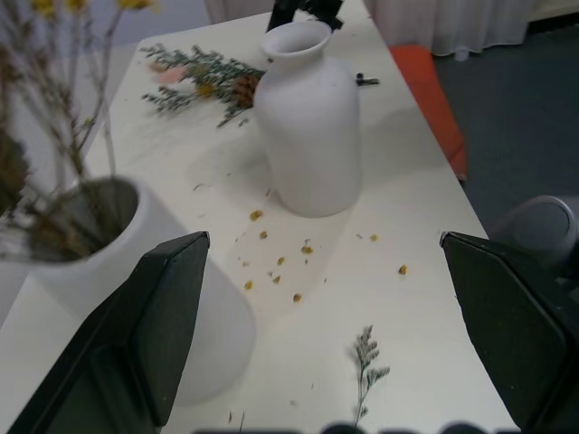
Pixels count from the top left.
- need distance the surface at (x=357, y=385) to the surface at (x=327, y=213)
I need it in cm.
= 14.3
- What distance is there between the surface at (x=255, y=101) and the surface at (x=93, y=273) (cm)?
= 17.6
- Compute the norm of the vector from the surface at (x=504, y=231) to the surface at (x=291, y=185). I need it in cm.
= 28.6
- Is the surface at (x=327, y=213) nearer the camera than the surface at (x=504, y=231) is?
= yes
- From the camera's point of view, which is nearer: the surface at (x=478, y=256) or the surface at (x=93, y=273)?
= surface at (x=478, y=256)
